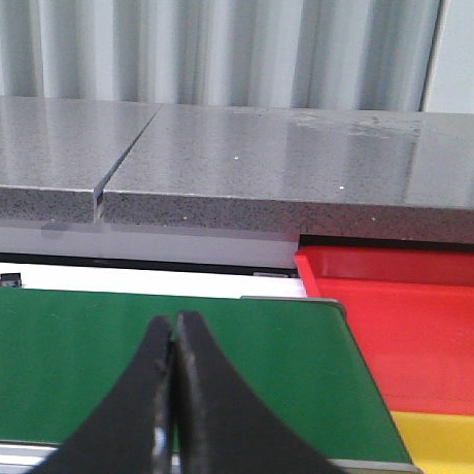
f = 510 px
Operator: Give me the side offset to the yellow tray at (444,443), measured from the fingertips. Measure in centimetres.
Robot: Right 17.3 centimetres.
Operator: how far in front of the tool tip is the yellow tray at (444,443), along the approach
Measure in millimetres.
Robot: 163 millimetres.
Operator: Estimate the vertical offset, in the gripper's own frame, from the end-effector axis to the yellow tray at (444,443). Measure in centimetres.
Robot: Down 18.5 centimetres.
